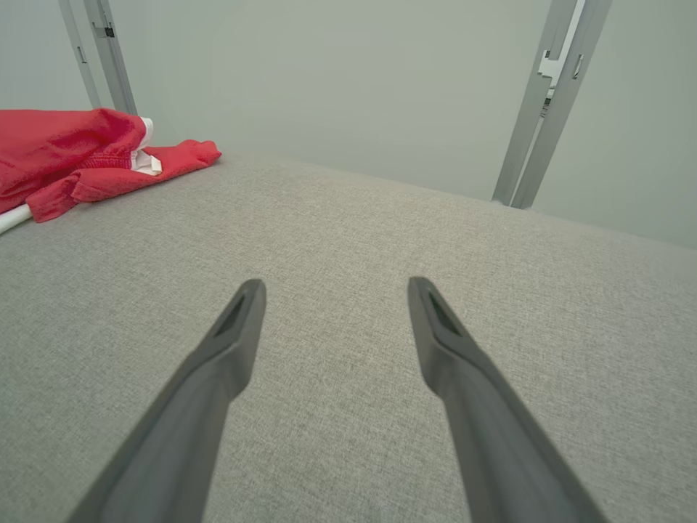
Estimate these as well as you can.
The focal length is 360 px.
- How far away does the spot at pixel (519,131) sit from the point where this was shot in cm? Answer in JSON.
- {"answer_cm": 65.1}
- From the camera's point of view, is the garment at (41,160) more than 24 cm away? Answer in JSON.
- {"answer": true}
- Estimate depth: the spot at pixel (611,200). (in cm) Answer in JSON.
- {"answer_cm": 65.3}
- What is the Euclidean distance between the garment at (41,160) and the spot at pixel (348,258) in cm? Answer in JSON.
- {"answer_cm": 33.7}
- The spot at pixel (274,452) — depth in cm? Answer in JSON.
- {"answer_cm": 18.9}
